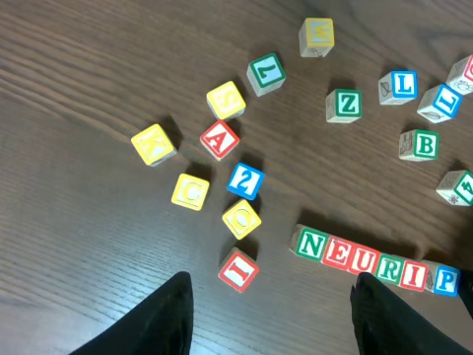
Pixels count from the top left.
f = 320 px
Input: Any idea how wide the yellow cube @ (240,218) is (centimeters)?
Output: 3.0 centimeters
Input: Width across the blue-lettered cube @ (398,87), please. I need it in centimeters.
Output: 4.2 centimeters
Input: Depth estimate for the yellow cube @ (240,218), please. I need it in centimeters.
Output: 31.8 centimeters
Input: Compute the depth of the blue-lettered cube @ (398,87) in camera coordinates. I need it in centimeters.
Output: 35.0 centimeters
